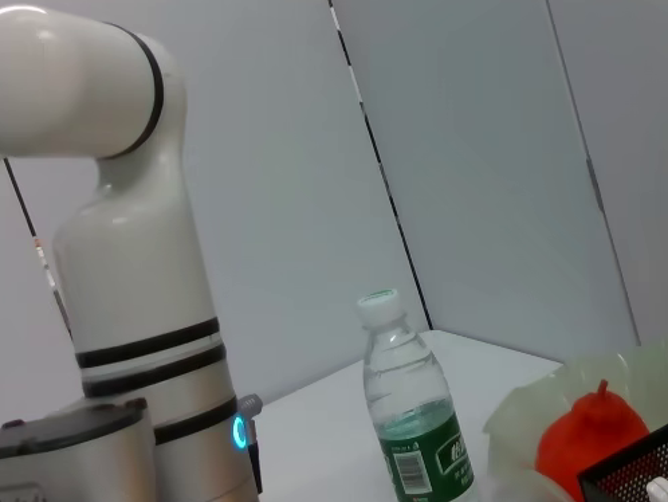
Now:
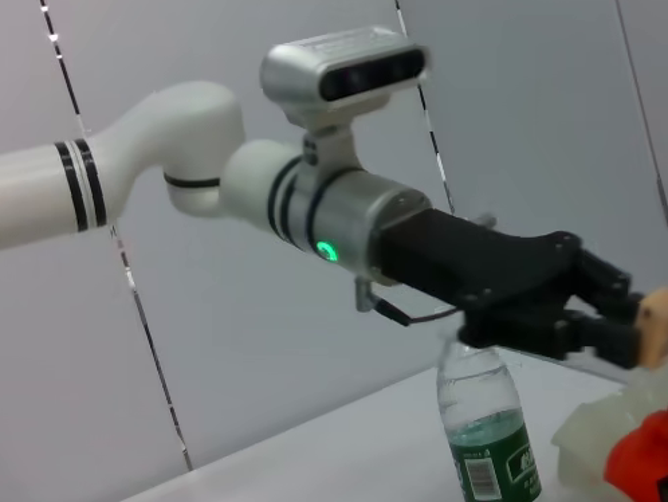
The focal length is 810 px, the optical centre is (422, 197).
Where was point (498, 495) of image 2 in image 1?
[428, 488]
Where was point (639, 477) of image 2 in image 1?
[569, 464]
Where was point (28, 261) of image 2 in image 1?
out of view
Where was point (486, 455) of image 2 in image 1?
[415, 448]
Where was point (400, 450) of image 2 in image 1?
[336, 442]
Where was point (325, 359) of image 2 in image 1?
[260, 350]
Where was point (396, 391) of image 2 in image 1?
[335, 380]
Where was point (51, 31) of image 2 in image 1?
out of view
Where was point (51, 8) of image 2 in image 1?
out of view
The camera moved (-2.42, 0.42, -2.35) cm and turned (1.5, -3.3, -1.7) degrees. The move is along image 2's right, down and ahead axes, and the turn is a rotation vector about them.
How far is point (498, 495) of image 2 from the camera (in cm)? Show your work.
Same point in image 1: (428, 488)
Lens distortion: small
With the camera's turn undone = (428, 488) rotated by (-1.5, 3.3, 1.7) degrees = (466, 513)
Shift in x = 466 − 498 = -32 px
Pixels from centre = 466 − 422 = 44 px
Depth = (focal length × move right − pixels from centre × move ahead) ÷ shift = (810 × (-2.42) − 44 × (-2.35)) ÷ (-32) = (-1960.2 − (-103.4)) ÷ (-32) = -1856.8 ÷ (-32) = 58.0 cm
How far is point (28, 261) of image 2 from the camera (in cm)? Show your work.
Same point in image 1: out of view, so can't triangulate
Depth ≈ 87.1 cm
